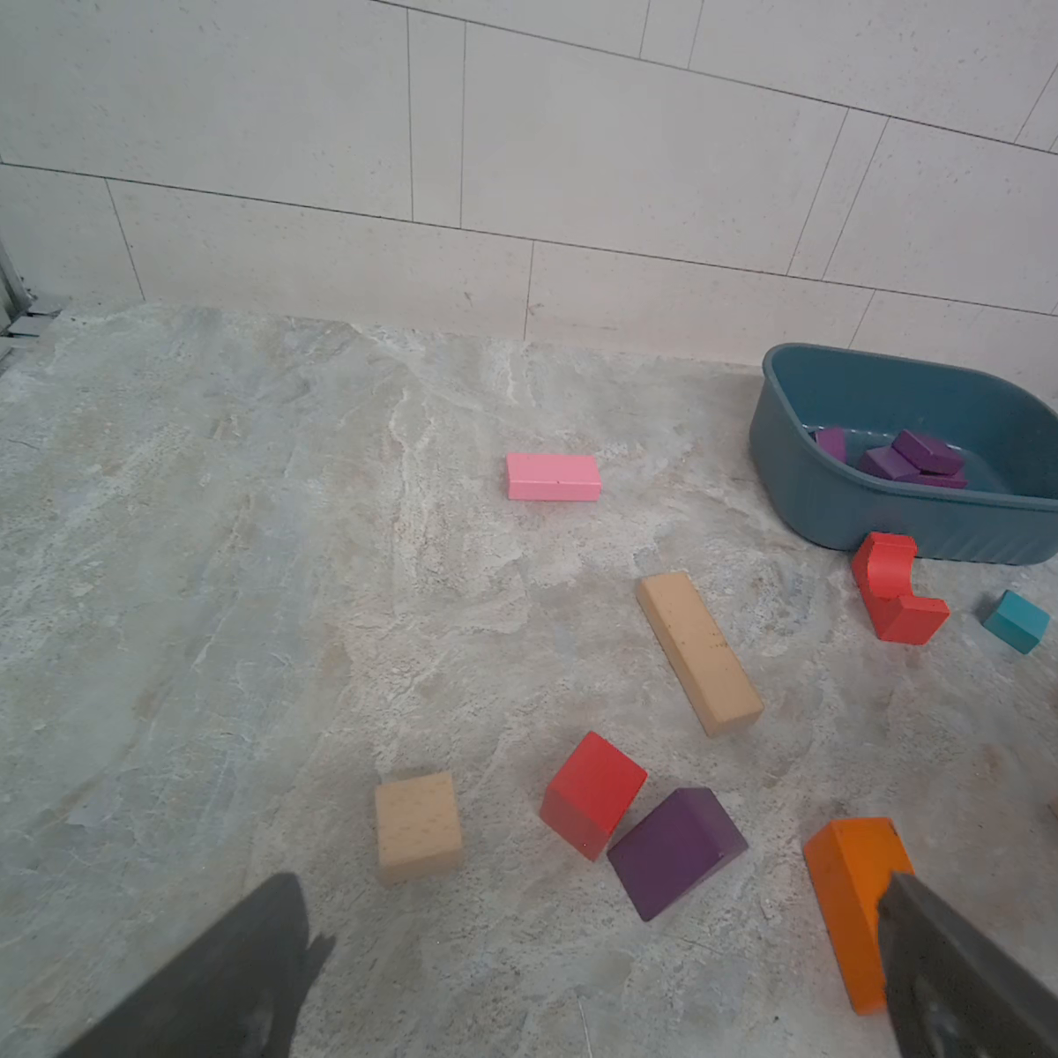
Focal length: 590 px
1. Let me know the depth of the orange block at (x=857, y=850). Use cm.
about 23.8cm
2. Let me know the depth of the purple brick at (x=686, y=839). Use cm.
about 22.8cm
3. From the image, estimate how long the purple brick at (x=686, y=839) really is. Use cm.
about 4.8cm
